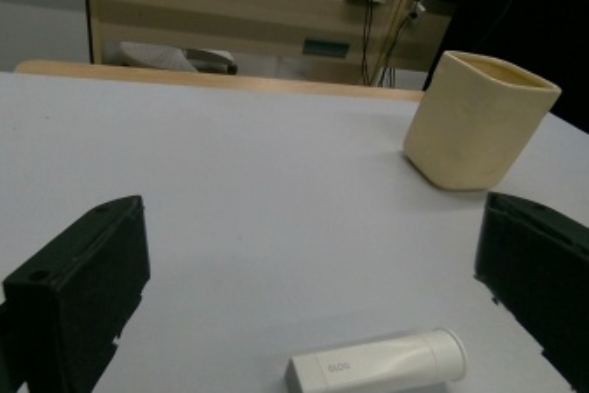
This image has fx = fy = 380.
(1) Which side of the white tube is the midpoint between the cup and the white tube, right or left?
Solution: Right
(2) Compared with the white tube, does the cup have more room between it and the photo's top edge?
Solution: No
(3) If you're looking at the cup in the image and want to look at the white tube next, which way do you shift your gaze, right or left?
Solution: Left
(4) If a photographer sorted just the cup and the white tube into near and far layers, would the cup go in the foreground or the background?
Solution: The background
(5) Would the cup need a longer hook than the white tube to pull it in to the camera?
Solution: Yes
